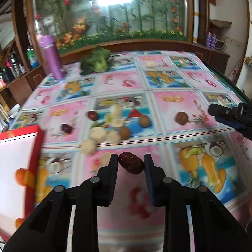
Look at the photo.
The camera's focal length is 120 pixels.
the red-rimmed white tray at x=38, y=139 or the spot at pixel x=188, y=44 nearer to camera Answer: The red-rimmed white tray at x=38, y=139
How far is the fruit-print tablecloth at x=170, y=100 from me, looking through this camera? Give it in meters. Answer: About 0.262 m
Find the depth of the spot at pixel x=184, y=137. Give it in meters. Answer: About 0.195 m
Where along the depth axis is the leafy green vegetable at x=95, y=60, counting from the camera? Give it in meters. Answer: About 0.362 m
The dark red wrinkled date at x=131, y=163 — depth? Give it in meters. Answer: About 0.110 m
Quick sanity check: the purple bottle at x=51, y=56 more than 0.71 m out from the camera? Answer: No
How far apart are the dark red wrinkled date at x=131, y=163 and the spot at pixel x=184, y=137 in real space, point to point? Give it in meters. Answer: About 0.131 m
What is the depth value of the spot at pixel x=69, y=91? Give it in meters. Answer: About 0.345 m
